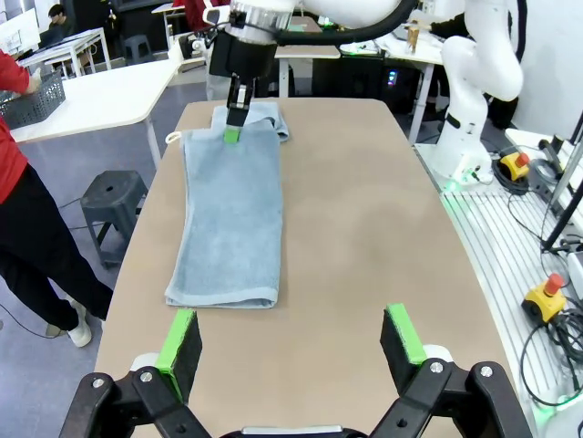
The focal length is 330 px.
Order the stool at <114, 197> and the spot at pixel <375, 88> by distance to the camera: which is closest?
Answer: The stool at <114, 197> sits closer.
